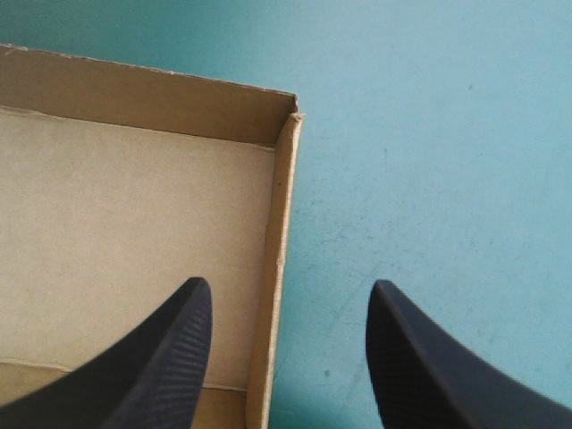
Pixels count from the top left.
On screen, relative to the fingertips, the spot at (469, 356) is lower.
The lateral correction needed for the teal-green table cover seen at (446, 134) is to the right.
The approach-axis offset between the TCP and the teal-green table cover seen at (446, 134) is 23 cm.
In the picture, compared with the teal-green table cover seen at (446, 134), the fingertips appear lower.
